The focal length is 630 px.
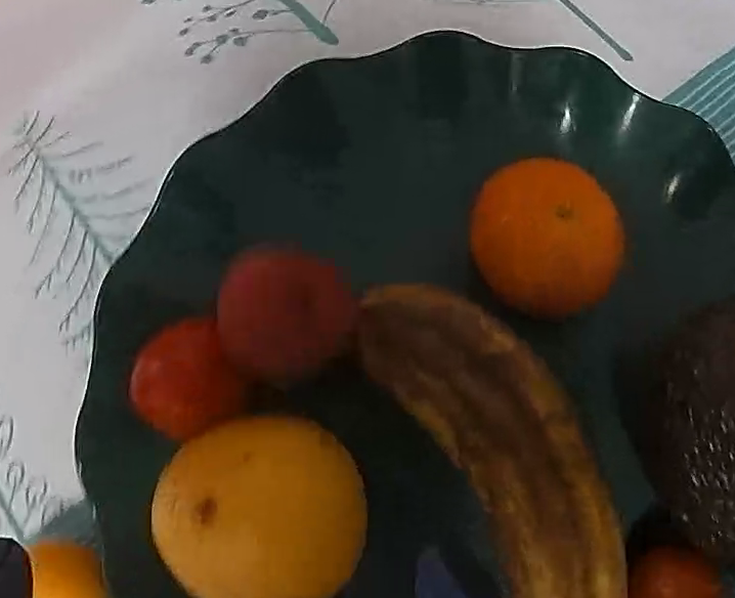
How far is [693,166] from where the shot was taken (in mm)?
191

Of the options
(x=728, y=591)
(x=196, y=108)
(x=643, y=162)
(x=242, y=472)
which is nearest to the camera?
(x=242, y=472)

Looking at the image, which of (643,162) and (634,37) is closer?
(643,162)

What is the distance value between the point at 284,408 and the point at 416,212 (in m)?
0.073

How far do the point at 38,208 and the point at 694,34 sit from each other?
28.3cm

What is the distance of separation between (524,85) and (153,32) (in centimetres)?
14.6

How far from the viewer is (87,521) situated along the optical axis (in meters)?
0.181

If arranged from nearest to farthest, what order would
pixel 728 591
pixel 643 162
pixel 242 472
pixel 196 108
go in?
pixel 242 472, pixel 728 591, pixel 643 162, pixel 196 108

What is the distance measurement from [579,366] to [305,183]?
0.331 ft

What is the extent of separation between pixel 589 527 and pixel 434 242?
96mm

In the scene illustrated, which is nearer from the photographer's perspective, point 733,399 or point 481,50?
point 733,399

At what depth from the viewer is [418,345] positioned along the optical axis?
16.0 centimetres

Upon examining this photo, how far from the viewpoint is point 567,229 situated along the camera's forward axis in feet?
0.540

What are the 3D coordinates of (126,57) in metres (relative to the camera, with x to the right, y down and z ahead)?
(-0.092, -0.101, 0.230)

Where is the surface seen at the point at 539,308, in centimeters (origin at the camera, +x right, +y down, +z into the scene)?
(4.9, 0.2, 17.3)

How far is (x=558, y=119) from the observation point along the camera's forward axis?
0.200 m

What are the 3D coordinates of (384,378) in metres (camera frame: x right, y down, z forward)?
(0.005, 0.021, 0.166)

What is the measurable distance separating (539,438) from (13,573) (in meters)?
0.118

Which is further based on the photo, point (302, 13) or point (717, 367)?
point (302, 13)

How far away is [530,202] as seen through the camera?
0.550 ft

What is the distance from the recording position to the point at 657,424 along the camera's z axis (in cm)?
15.2

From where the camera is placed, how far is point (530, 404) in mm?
149

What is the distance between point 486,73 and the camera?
0.652 feet
